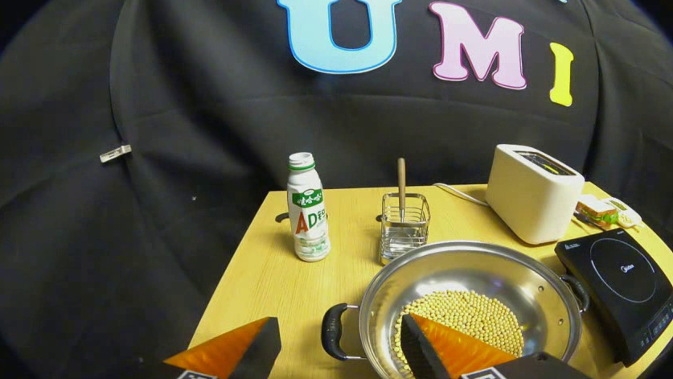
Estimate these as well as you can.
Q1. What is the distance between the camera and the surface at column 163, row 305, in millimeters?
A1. 543mm

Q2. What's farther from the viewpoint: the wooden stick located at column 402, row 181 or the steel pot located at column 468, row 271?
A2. the wooden stick

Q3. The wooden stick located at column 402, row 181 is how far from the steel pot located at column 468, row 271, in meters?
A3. 0.207m

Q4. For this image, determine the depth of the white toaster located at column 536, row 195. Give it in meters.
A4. 0.378m

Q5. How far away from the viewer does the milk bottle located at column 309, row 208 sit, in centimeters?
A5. 37.5cm

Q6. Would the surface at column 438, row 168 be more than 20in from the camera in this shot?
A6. yes

